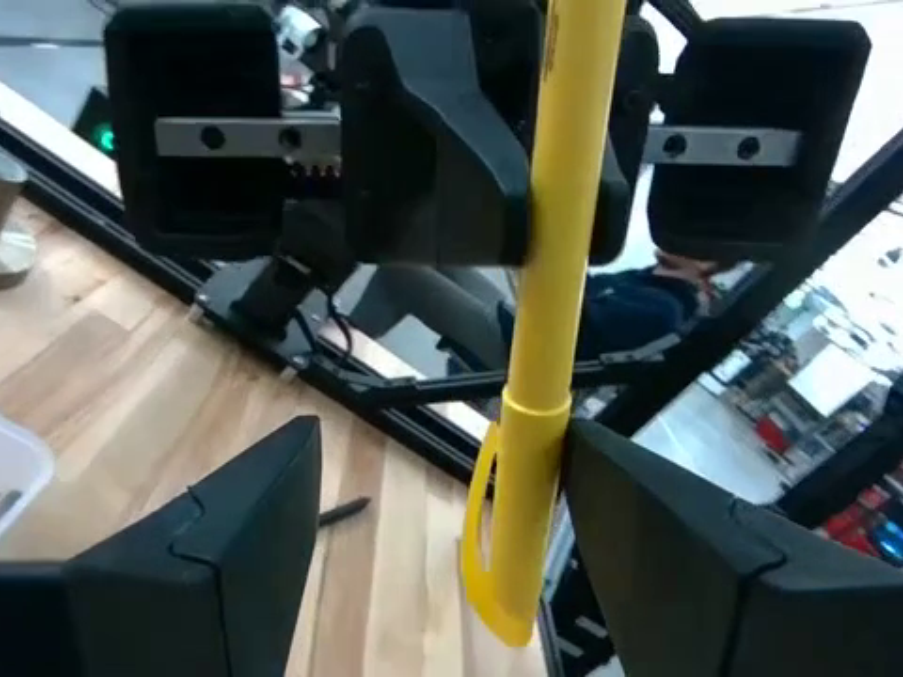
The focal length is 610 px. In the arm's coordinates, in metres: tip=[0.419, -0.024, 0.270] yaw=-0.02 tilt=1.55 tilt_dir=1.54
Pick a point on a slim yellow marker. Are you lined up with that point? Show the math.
Slim yellow marker: pixel (523, 442)
Where the gripper would land if it went straight down: (451, 449)
Offset right in the image ≈ 0.006 m
Offset up in the image ≈ -0.006 m
Image right, in the arm's axes = (cos(yaw), sin(yaw)) = (cos(-0.02), sin(-0.02)) = (1.000, -0.020)
Image up, in the arm's axes = (-sin(yaw), cos(yaw)) = (0.020, 1.000)
Move = offset right × image right + offset up × image up = 0.006 × (1.000, -0.020) + (-0.006) × (0.020, 1.000) = (0.006, -0.006) m
Target = tip + move = (0.419, -0.024) + (0.006, -0.006) = (0.425, -0.030) m
Length of the move = √(0.006² + (-0.006)²) = 0.008 m
Lined up (within 0.02 m)? 0.008 < 0.02, so yes
